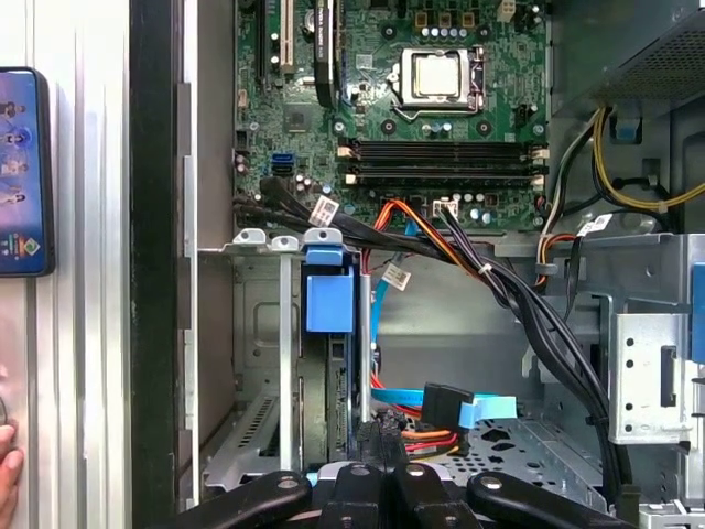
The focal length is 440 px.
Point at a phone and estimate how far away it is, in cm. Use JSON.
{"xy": [25, 148], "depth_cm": 34.5}
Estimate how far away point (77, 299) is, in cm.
36.1
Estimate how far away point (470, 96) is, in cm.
34.1
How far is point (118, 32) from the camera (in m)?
0.357
